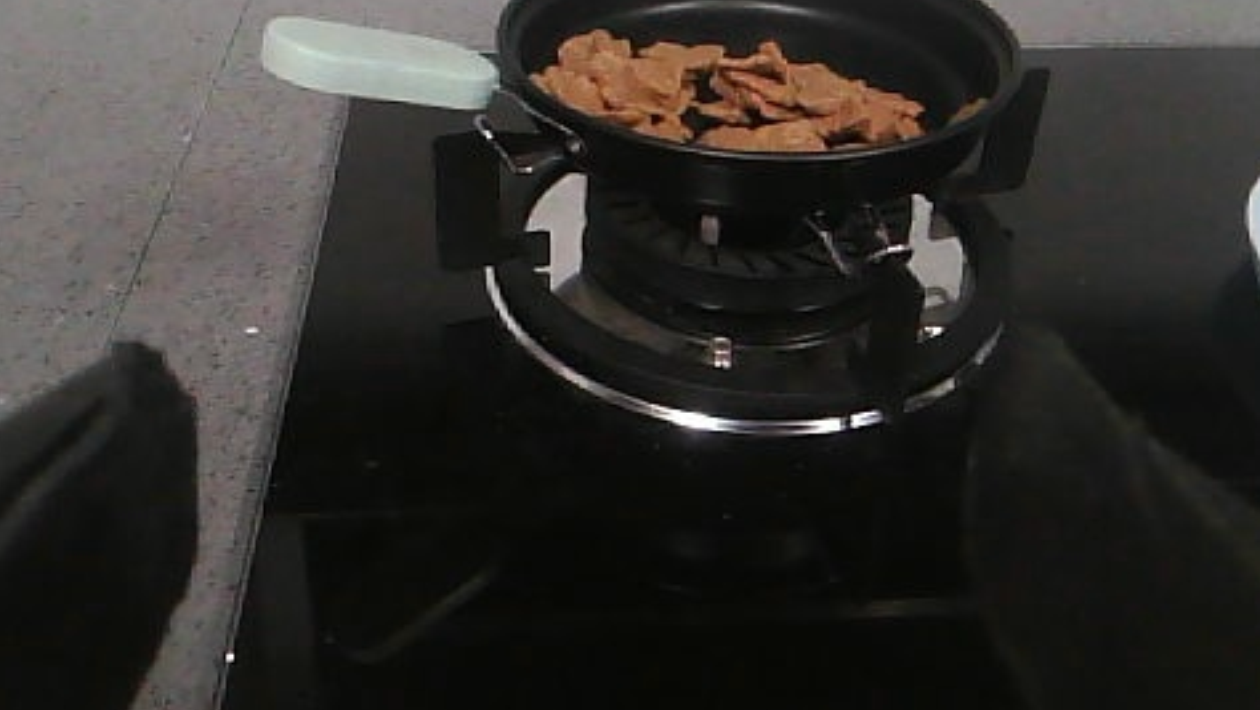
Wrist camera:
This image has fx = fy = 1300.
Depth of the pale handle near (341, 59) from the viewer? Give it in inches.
13.0

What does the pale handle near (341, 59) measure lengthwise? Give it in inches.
2.4

